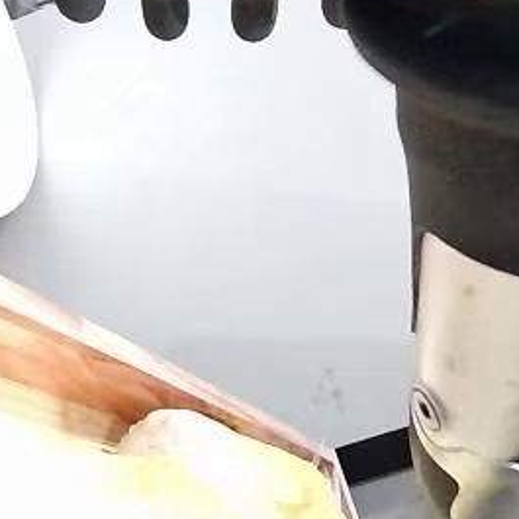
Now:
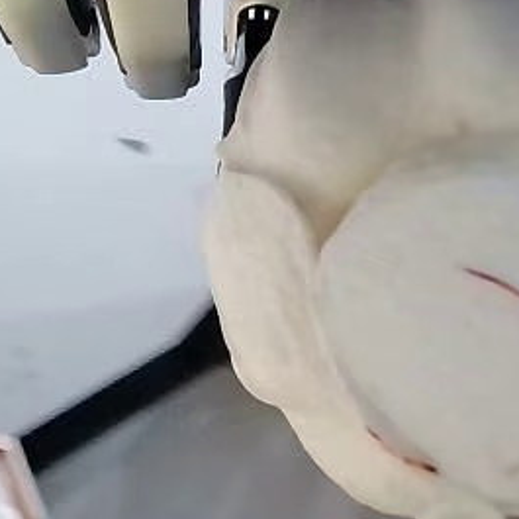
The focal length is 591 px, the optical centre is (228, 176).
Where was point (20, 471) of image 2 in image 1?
[342, 482]
